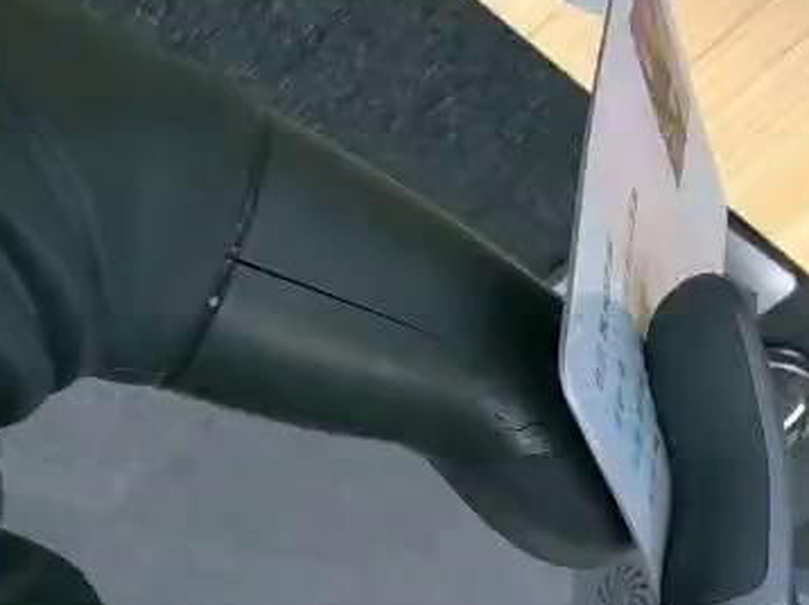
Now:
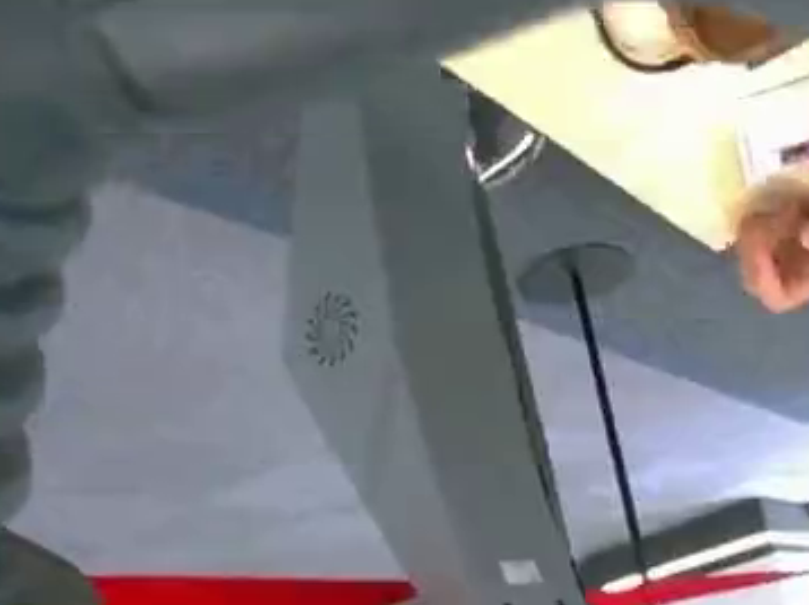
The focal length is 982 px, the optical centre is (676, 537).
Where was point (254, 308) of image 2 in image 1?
[529, 568]
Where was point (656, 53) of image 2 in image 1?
out of view
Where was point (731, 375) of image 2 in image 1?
out of view
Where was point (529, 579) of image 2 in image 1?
out of view
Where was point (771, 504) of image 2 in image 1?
out of view
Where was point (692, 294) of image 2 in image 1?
out of view
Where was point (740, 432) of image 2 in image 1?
out of view
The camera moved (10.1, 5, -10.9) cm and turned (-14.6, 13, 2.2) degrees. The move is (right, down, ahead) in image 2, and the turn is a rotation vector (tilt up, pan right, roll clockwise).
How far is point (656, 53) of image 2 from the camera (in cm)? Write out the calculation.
Match in image 1: out of view, so can't triangulate
Depth ≈ 48.9 cm
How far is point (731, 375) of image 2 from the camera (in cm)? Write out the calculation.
Match in image 1: out of view, so can't triangulate
Depth ≈ 343.2 cm
